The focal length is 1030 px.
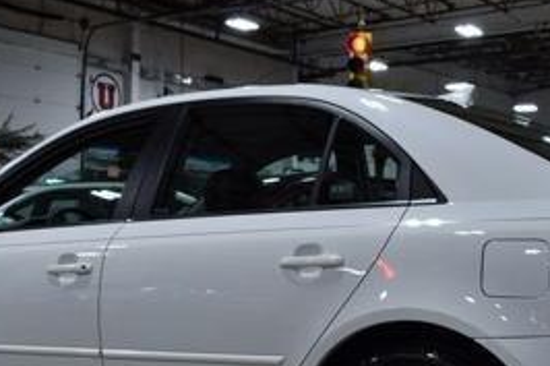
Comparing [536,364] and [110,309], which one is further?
[110,309]

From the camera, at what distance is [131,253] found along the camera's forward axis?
11.4 ft

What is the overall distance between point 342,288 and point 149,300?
729mm

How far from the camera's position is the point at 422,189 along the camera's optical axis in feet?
9.89

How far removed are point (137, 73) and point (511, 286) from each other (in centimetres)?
2379

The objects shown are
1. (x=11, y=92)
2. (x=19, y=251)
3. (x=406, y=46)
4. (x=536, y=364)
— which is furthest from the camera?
(x=406, y=46)

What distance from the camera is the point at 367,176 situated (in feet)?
10.4

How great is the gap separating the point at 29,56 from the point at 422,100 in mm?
21227

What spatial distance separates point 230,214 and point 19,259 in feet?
3.05

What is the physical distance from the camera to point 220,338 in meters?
3.23

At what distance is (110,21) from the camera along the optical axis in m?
24.7

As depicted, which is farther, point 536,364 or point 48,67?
point 48,67

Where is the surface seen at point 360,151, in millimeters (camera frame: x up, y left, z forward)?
(96, -269, 3211)

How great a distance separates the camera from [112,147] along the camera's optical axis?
12.8 feet

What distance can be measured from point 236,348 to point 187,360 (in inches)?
8.0

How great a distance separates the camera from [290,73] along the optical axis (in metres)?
31.0

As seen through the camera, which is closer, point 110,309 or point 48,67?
point 110,309

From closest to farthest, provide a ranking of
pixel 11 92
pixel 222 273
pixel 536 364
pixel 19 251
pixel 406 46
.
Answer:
pixel 536 364, pixel 222 273, pixel 19 251, pixel 11 92, pixel 406 46

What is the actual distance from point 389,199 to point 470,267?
0.38m

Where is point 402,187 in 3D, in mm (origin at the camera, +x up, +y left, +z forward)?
(-13, -381, 3062)

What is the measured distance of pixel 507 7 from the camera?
24.9 m

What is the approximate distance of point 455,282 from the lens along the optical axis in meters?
2.82

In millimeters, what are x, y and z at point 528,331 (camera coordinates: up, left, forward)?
(-398, -677, 2703)
